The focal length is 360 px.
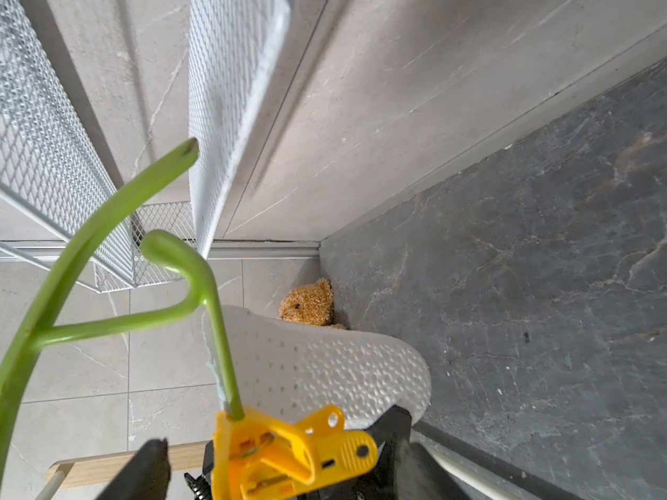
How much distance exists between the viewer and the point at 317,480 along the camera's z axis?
14.1cm

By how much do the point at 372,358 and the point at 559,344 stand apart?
176 millimetres

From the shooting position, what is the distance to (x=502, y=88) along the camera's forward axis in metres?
0.327

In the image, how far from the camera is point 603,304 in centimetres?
29.9

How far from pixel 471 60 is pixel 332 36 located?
114 millimetres

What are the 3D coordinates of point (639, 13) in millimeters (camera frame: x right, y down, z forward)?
(195, -142, 262)

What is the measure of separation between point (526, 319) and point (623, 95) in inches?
7.09

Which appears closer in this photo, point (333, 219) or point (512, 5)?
point (512, 5)

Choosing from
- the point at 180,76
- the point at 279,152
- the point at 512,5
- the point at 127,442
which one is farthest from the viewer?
the point at 127,442

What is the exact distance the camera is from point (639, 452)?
0.917ft

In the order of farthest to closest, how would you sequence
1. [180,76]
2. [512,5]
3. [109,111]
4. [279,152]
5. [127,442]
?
[127,442]
[279,152]
[109,111]
[180,76]
[512,5]

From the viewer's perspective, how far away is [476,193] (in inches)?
16.01

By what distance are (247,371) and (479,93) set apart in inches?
11.46

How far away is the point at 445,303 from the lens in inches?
17.81

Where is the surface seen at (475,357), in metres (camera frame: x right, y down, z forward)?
(0.152, 0.111, 0.413)

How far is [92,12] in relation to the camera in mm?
202

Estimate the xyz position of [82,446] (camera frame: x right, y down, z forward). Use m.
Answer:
(-0.507, 0.369, 0.645)

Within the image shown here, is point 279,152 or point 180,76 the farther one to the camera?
point 279,152

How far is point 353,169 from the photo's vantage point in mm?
467

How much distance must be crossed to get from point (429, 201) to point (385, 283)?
0.151 metres

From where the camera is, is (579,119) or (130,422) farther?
(130,422)

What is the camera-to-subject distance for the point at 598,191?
0.302m

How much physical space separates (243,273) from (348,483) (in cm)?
63.0
